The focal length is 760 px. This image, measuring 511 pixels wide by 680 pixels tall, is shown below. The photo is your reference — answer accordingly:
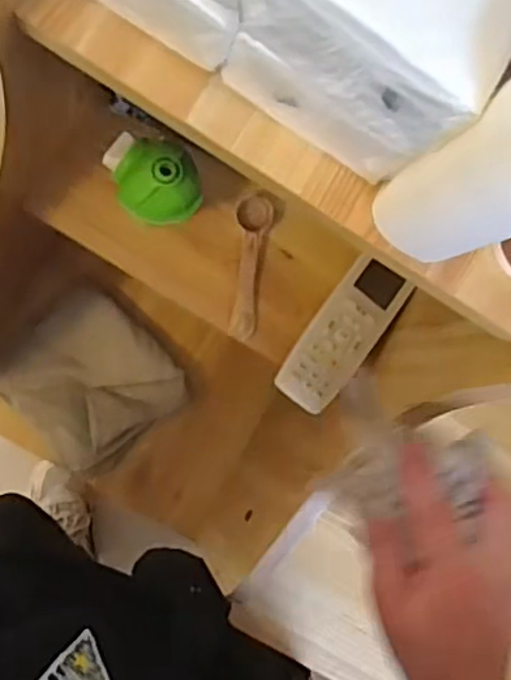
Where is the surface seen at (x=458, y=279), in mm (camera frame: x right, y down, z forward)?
(100, -30, 379)

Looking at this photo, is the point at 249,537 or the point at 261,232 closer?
the point at 261,232

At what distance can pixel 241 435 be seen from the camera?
2.773 ft

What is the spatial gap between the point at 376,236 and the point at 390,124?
3.07 inches

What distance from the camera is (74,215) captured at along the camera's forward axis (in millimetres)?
577

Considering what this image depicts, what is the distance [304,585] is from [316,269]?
294mm

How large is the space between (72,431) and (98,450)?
0.03 meters

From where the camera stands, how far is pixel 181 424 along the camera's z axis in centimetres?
84.6

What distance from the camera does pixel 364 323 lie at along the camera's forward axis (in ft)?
1.99

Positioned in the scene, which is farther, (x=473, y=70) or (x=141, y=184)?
(x=141, y=184)

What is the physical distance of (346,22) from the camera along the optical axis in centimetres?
26.1

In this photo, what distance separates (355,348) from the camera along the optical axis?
1.977ft

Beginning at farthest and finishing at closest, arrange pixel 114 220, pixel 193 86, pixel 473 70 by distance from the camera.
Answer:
pixel 114 220 > pixel 193 86 > pixel 473 70

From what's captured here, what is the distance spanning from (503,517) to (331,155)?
22.6cm

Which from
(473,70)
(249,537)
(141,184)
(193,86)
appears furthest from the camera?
(249,537)

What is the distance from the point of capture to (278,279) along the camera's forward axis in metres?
0.62

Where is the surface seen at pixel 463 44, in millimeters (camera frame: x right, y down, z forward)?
(70, -100, 264)

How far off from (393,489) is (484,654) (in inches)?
4.22

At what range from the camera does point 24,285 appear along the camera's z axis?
0.77 meters

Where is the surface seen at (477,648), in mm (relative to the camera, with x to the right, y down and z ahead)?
(126, 174, 425)

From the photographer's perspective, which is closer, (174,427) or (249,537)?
(249,537)

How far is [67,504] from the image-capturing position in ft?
4.21

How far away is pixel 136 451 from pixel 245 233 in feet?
1.12
